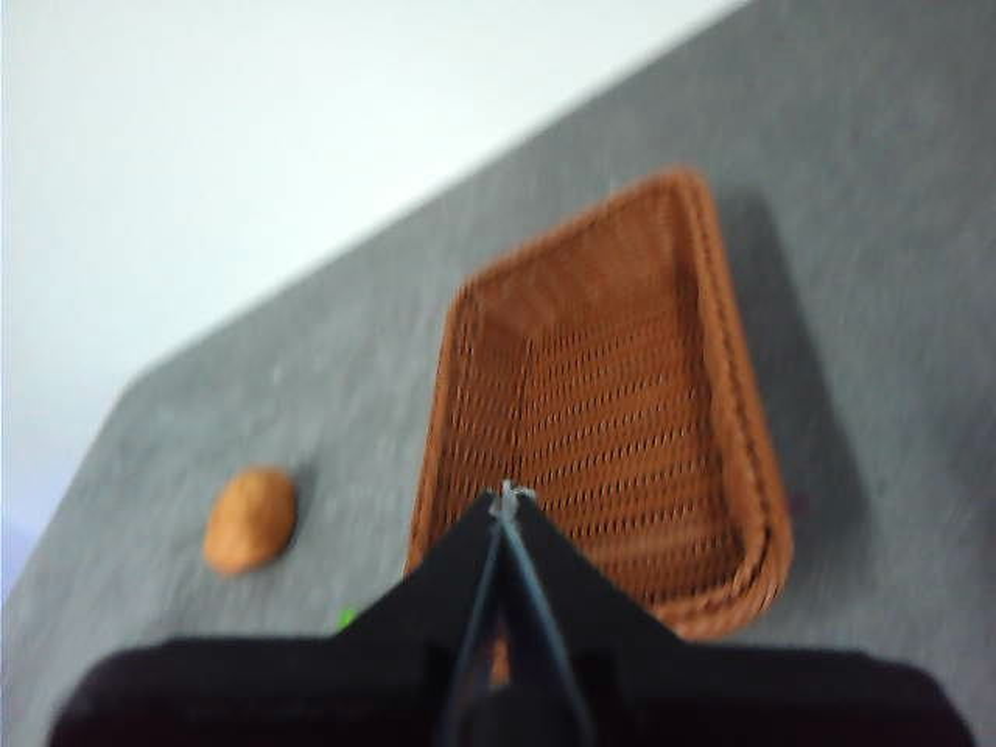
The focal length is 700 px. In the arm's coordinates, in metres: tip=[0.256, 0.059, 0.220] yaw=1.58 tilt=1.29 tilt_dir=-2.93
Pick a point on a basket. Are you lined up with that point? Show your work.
Basket: at (596, 385)
Spot straight below the gripper: below the picture
Error right in the picture ≈ -0.059 m
Error up in the picture ≈ 0.235 m
Picture right, in the arm's axes = (cos(yaw), sin(yaw)) = (cos(1.58), sin(1.58)) = (-0.009, 1.000)
Picture up, in the arm's axes = (-sin(yaw), cos(yaw)) = (-1.000, -0.009)
Move = error right · picture right + error up · picture up = -0.059 · (-0.009, 1.000) + 0.235 · (-1.000, -0.009) = (-0.234, -0.061) m
Target = tip + move = (0.256, 0.059) + (-0.234, -0.061) = (0.022, -0.002) m
Length of the move = √((-0.234)² + (-0.061)²) = 0.242 m
Lined up (within 0.02 m)? 0.242 ≥ 0.02, so no
